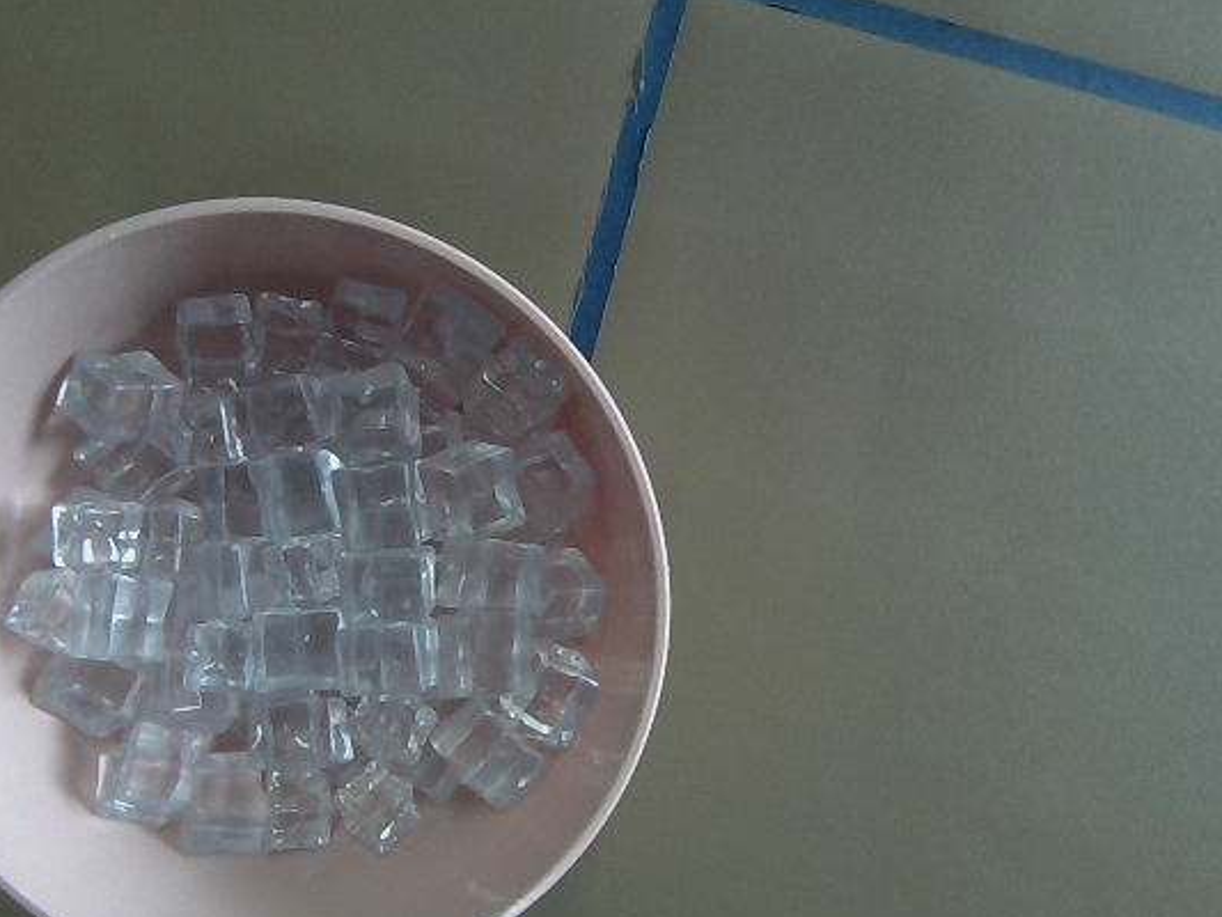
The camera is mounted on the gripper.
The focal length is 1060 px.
Quick check: width of the ice at (471, 489)? Roughly is fine. 25 mm
